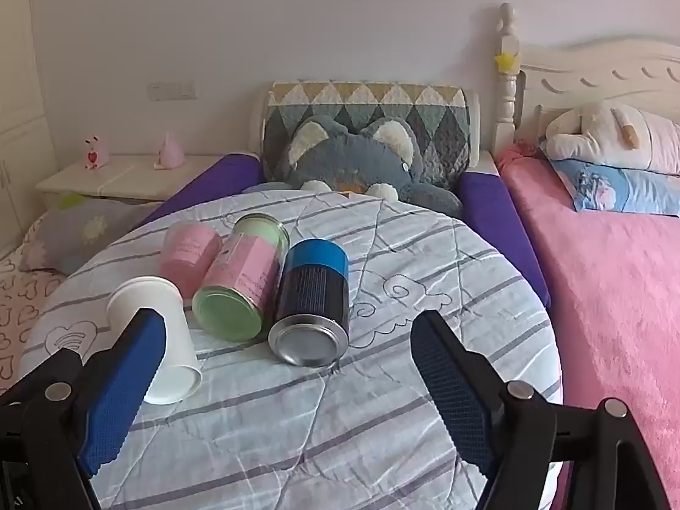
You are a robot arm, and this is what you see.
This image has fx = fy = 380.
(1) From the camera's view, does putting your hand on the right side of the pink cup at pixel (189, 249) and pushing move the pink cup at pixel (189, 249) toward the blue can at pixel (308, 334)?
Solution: No
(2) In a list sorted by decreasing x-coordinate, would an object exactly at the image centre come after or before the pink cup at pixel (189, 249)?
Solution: Before
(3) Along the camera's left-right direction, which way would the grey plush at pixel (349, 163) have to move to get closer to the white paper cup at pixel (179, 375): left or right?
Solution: Left
